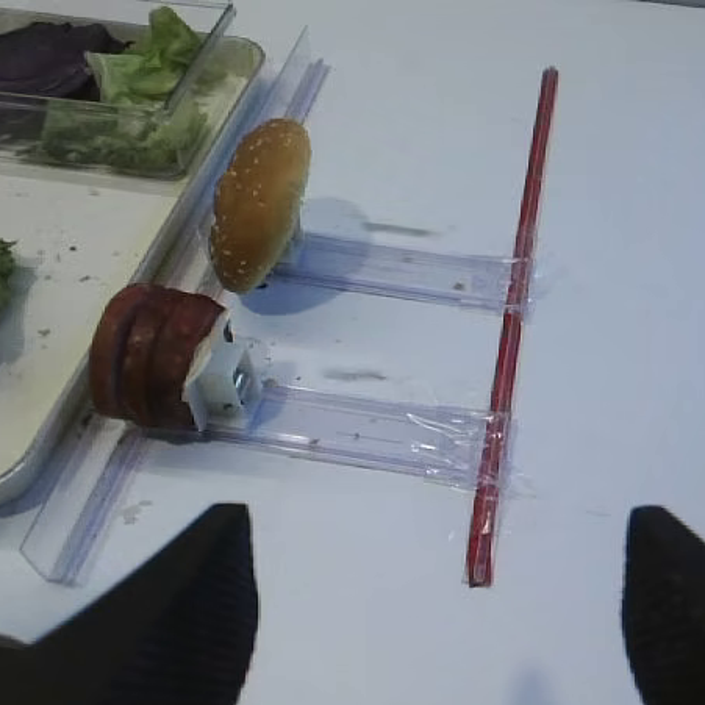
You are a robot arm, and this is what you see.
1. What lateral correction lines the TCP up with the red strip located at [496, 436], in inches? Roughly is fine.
1 in right
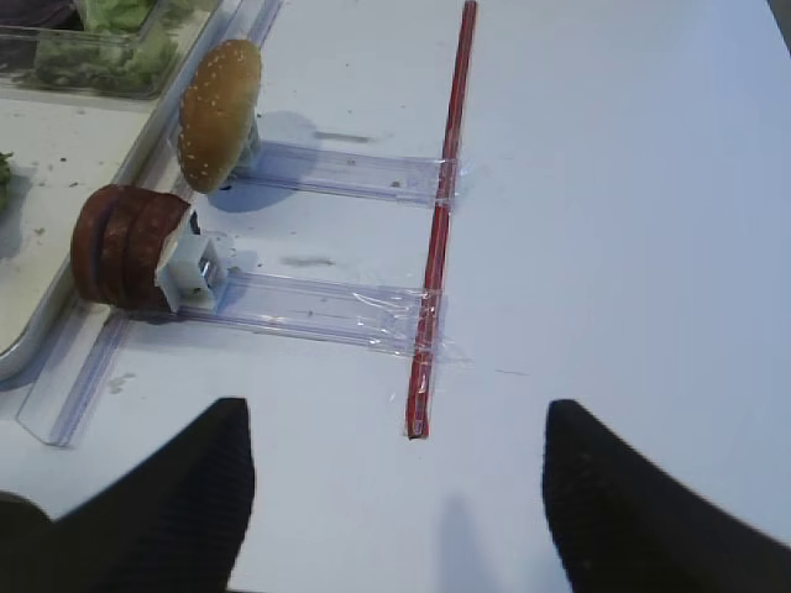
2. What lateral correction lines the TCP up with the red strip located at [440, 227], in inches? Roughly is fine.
1 in right
